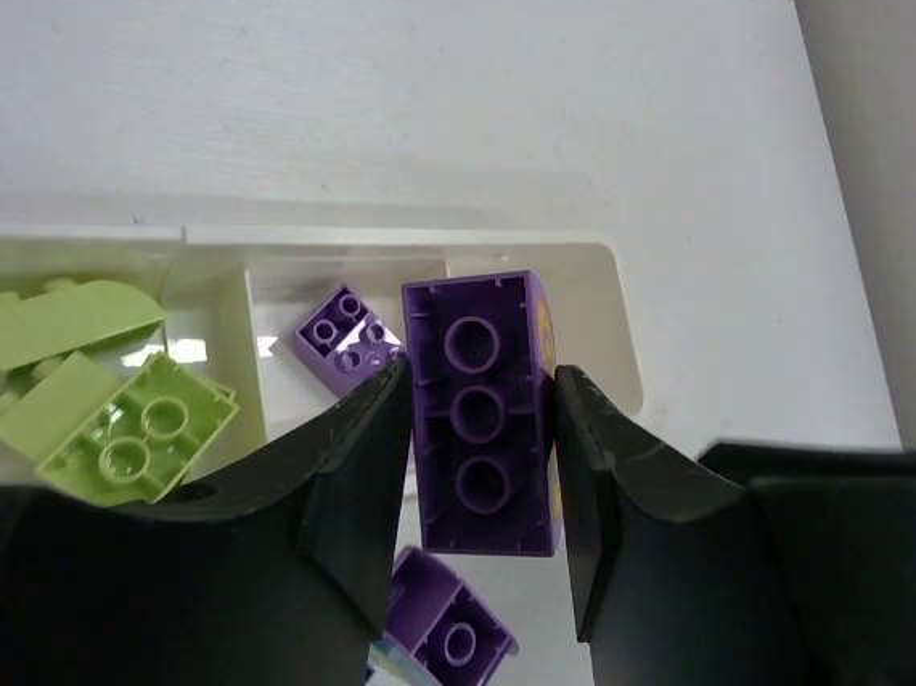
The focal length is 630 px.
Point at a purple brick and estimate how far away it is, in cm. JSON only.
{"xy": [479, 333], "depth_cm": 14.4}
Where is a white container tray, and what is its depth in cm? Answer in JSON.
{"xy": [237, 288], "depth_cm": 22.7}
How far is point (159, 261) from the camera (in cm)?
20.5
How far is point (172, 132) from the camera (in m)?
0.26
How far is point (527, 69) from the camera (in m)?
0.40
